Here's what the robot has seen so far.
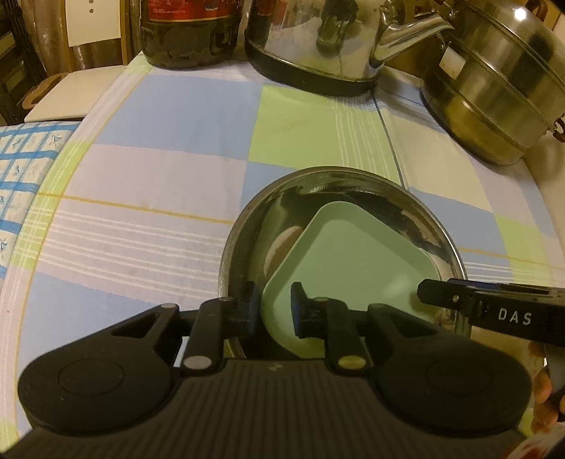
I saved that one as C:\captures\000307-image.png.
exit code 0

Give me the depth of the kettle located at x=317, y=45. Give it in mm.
around 286 millimeters
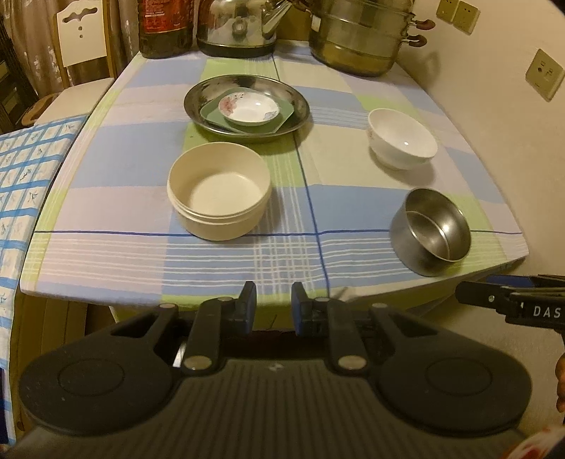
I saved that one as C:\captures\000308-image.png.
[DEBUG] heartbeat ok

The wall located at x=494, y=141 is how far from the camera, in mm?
around 438 millimeters
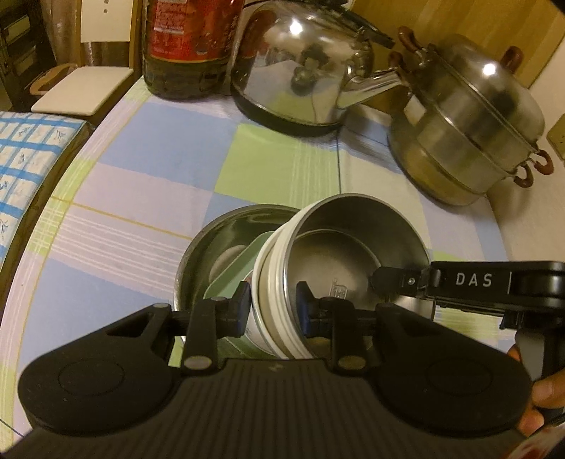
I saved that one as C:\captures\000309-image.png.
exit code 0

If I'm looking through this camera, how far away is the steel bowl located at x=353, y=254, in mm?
around 190 millimeters
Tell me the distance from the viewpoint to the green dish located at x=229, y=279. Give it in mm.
around 268 millimeters
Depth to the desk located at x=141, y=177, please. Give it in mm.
around 308 millimeters
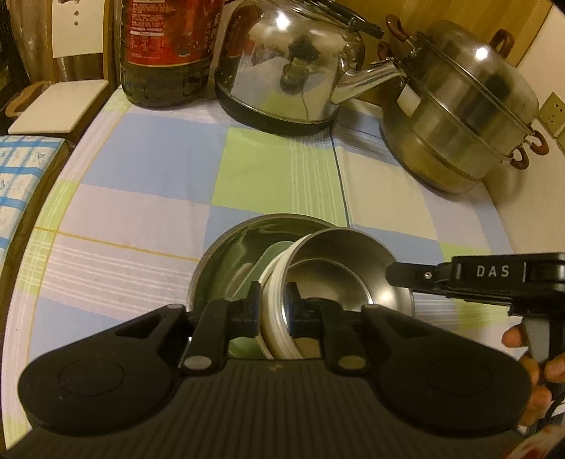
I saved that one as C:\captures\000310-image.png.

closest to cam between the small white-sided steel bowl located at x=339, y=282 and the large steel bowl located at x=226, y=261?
the small white-sided steel bowl
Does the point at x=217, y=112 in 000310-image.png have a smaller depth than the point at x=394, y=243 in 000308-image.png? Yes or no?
no
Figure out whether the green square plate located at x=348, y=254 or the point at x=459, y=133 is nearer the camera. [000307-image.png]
the green square plate located at x=348, y=254
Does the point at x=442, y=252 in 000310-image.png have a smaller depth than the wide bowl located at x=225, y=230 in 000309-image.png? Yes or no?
no
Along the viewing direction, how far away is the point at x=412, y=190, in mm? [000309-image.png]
around 440 millimeters
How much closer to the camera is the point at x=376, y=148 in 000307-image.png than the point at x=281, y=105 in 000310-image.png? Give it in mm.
66 millimeters
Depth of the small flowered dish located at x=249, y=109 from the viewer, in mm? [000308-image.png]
around 444 millimeters
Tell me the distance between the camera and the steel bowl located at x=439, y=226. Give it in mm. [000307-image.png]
around 217 millimeters
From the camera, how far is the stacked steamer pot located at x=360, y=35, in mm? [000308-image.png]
around 505 millimeters
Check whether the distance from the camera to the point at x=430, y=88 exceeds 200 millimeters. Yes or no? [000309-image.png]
yes
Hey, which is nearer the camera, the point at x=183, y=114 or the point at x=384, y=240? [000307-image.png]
the point at x=384, y=240
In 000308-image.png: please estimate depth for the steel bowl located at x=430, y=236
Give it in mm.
around 335 millimeters
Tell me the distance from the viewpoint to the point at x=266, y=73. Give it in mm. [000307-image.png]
around 334 millimeters
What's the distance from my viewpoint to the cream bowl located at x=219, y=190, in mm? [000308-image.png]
around 336 millimeters
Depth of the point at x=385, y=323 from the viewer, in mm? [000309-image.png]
around 78 millimeters
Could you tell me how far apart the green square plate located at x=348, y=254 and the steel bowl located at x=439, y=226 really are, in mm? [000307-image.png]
around 98 millimeters
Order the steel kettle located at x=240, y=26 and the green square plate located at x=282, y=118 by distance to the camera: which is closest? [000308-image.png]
the green square plate
